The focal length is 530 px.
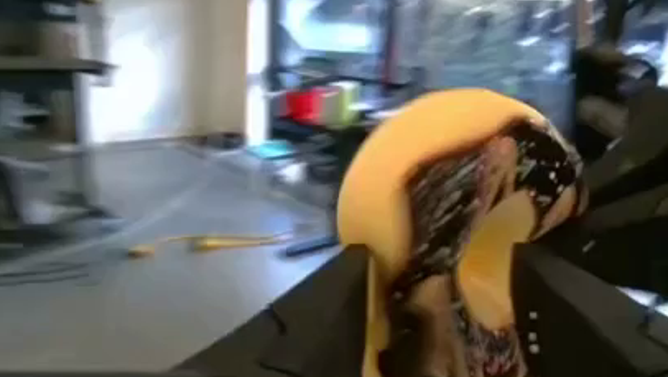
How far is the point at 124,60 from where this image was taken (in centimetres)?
521.0

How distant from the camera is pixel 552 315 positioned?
8.1cm

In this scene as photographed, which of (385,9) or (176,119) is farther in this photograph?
(176,119)

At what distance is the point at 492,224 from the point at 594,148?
5.79 inches

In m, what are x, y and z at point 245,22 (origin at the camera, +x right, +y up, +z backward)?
(-0.884, 1.702, -5.539)

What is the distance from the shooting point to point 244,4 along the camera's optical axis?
215.50 inches

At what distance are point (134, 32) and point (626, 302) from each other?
221.73 inches

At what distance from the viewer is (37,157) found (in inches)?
173.55

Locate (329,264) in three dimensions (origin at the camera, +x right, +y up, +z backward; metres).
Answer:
(0.000, -0.013, -0.094)

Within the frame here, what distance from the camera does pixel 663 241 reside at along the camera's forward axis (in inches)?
5.48

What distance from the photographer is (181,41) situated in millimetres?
5369

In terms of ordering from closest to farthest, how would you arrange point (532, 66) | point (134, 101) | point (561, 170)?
point (561, 170), point (532, 66), point (134, 101)

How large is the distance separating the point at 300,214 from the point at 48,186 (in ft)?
5.945

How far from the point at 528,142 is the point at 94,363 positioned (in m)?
2.406

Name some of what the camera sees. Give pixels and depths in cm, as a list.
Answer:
- donut (458, 239): 11.1 cm

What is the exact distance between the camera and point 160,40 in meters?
5.283

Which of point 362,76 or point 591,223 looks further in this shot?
point 362,76

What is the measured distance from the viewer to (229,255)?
3302mm
